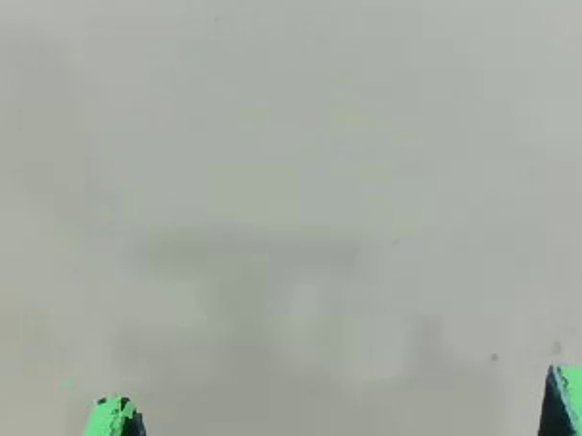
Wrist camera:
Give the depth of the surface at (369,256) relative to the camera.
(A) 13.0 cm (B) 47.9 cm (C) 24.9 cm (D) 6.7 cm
(C)
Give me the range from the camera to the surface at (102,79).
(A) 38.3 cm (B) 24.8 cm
(B)
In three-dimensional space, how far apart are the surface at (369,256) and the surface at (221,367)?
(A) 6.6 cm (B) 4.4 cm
(A)
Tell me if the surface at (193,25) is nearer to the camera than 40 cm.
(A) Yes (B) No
(A)
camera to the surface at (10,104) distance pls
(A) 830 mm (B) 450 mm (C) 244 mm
(C)
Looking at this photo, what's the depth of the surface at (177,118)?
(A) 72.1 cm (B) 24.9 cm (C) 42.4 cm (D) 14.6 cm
(B)
